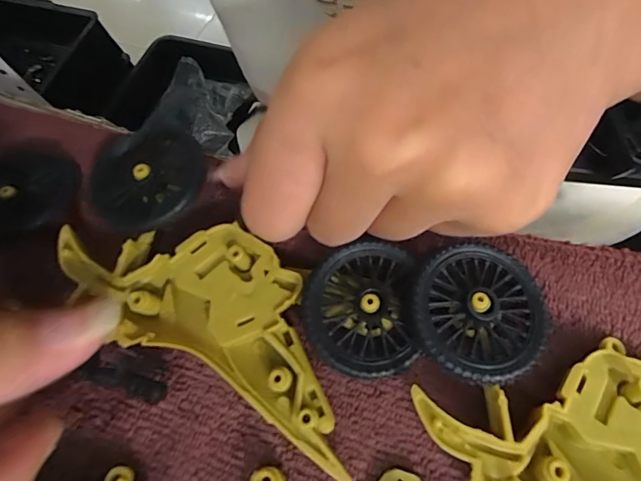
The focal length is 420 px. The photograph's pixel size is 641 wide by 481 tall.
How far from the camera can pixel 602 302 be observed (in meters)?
0.11

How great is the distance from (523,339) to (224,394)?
0.09m

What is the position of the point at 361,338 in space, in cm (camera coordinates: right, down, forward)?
(1.2, 2.7, 11.9)

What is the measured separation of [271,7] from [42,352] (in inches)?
7.18

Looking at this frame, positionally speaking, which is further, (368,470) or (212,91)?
(212,91)

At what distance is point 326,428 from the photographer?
11.7cm

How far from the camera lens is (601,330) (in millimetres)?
111

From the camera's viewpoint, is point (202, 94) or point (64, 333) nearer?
point (64, 333)

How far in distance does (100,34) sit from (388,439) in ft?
3.22

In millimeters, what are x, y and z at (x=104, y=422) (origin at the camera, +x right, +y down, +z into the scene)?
(-59, 50, 133)

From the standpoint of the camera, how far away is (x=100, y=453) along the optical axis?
131mm

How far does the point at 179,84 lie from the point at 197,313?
0.96 metres

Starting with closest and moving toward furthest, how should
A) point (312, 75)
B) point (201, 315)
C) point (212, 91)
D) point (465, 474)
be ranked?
point (312, 75) → point (465, 474) → point (201, 315) → point (212, 91)

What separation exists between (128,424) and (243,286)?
0.05 m

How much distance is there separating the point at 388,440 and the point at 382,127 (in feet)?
0.28

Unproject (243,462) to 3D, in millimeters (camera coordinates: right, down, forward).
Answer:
(-19, 58, 121)

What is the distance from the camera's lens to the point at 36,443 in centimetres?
11.6

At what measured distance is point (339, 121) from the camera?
0.08 m

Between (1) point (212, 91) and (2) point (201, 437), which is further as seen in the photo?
(1) point (212, 91)

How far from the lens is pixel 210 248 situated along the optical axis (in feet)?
0.45

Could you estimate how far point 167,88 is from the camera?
0.97 meters

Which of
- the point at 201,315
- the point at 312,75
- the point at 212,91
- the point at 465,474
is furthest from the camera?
the point at 212,91

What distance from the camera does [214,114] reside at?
938 millimetres
